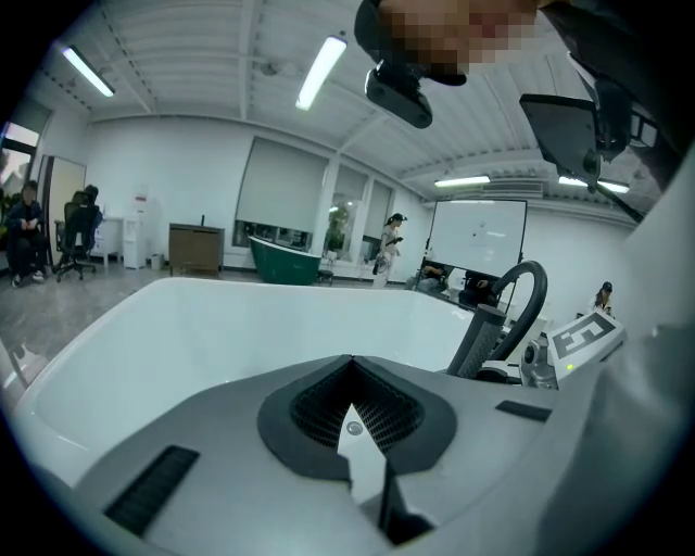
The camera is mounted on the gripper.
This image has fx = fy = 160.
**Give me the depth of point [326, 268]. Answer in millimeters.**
3550 mm

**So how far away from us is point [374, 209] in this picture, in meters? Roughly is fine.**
3.78 m

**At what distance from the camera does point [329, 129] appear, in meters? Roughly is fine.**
2.38 m

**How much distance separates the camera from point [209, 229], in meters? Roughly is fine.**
1.83 m

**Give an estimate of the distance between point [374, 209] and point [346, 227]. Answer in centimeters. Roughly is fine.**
85 cm

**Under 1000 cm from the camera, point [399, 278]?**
yes

